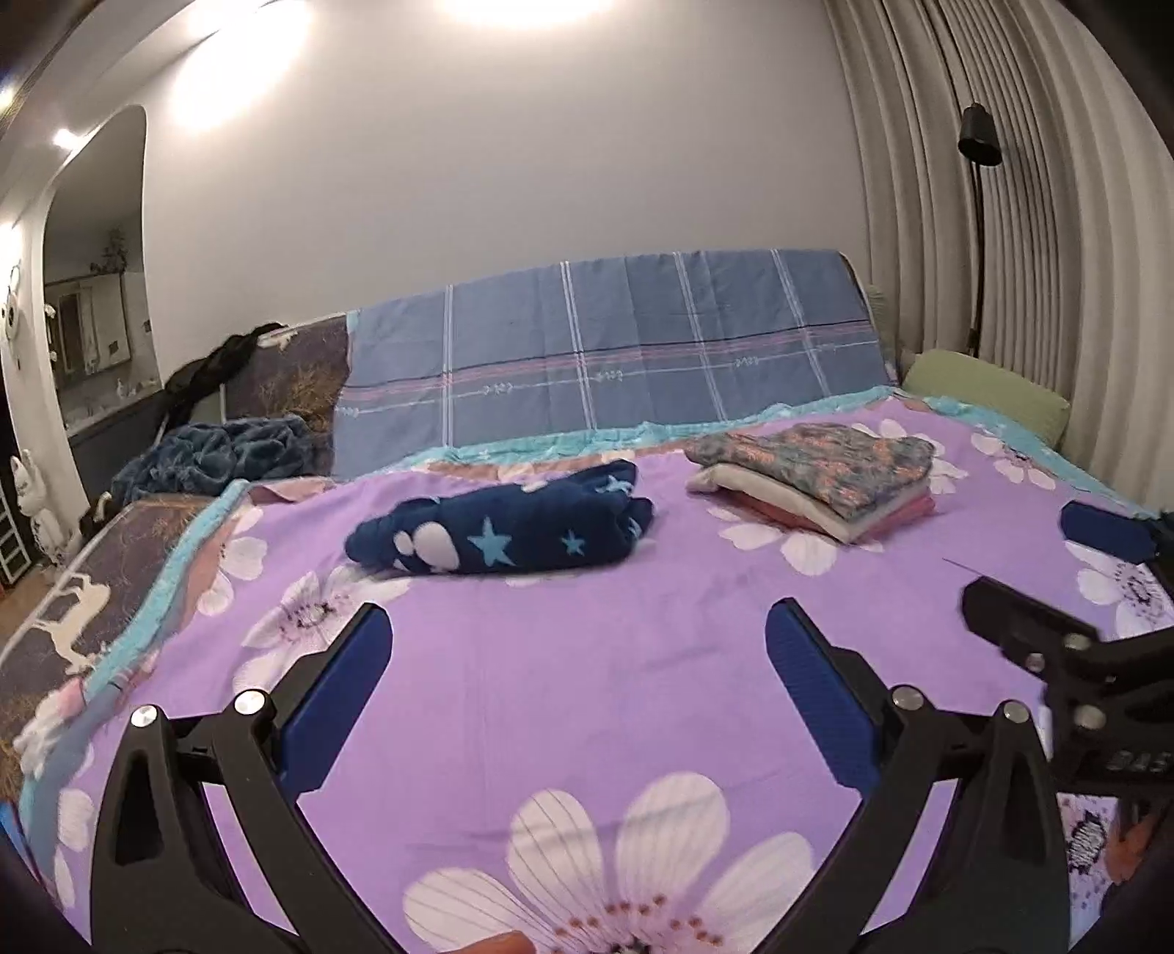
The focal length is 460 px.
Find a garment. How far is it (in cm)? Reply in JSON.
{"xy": [585, 518], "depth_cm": 46.8}
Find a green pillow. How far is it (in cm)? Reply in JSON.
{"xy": [955, 376], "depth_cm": 90.3}
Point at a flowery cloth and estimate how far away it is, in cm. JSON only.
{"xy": [585, 763], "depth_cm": 25.5}
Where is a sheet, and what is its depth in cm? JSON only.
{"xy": [698, 336], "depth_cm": 106.7}
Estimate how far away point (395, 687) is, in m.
0.334
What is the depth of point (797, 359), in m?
1.058
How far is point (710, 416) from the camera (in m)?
1.016
